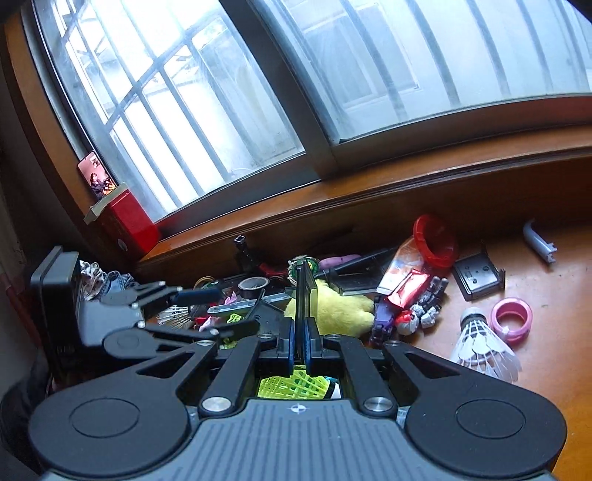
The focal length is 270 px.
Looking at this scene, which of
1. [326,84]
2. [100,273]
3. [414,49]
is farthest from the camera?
[100,273]

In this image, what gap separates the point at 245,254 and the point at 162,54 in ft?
1.910

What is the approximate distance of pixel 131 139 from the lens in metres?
0.708

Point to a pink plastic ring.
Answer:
(512, 319)

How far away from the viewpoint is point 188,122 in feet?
2.031

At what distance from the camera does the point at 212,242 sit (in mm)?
495

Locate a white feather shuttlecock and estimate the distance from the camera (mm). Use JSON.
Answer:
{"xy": [481, 344], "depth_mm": 159}

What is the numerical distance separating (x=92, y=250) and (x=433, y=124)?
98.2 centimetres

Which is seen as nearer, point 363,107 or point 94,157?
point 363,107

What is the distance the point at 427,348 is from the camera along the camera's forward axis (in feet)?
0.766

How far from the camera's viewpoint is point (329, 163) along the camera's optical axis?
432 mm

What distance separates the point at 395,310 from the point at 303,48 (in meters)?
0.499

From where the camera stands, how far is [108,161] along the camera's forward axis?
0.693m

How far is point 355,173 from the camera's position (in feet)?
1.342

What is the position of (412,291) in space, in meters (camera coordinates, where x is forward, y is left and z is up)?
(0.269, -0.117, -0.034)

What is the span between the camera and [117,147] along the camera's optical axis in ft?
2.399

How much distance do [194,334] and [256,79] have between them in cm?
54.1

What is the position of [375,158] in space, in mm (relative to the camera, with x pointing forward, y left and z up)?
(400, -119, 155)

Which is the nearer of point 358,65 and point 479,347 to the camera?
point 479,347
